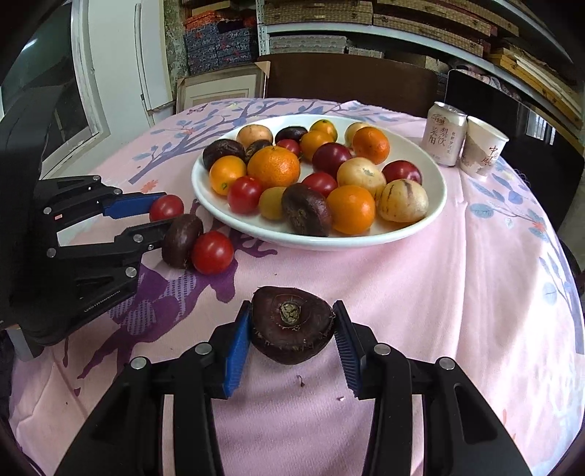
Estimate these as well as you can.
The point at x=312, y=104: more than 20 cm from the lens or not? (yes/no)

Yes

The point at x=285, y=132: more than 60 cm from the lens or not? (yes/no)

No

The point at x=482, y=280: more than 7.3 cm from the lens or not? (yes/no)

Yes

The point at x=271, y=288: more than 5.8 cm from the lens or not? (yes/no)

Yes

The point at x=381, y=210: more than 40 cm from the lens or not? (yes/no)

No

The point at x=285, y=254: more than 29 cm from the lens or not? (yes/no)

No

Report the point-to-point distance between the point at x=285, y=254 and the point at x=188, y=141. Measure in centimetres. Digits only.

31

